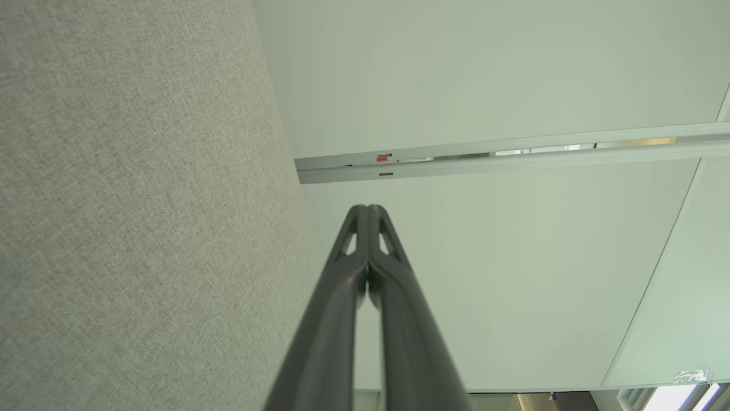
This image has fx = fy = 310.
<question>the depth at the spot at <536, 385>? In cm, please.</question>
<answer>115.5</answer>
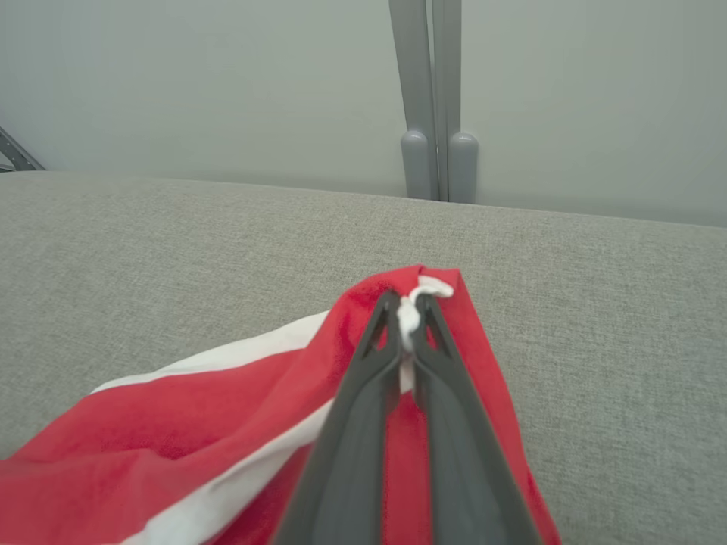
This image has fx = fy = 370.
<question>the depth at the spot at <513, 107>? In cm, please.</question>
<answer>43.3</answer>
